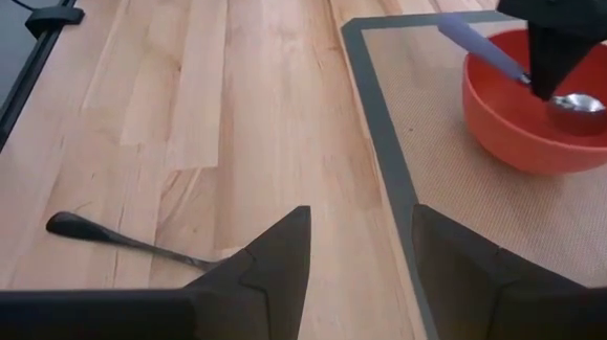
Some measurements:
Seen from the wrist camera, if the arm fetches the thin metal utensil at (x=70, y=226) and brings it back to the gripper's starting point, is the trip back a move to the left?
No.
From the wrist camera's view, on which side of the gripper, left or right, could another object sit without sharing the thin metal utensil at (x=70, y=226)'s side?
Right.
